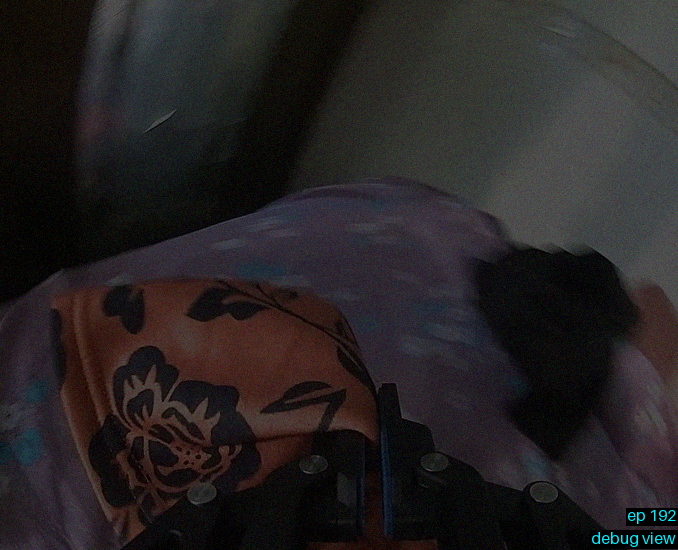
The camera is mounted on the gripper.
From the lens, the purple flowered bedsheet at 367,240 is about 0.490 m away.
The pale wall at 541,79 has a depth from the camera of 0.573 m.
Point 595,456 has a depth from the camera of 0.345 m.
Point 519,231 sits 0.707 m from the camera.
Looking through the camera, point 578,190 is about 0.595 m away.
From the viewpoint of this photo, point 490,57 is 0.624 m away.
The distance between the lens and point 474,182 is 0.744 m.
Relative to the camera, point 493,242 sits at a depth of 0.559 m.
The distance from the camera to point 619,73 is 0.455 m.
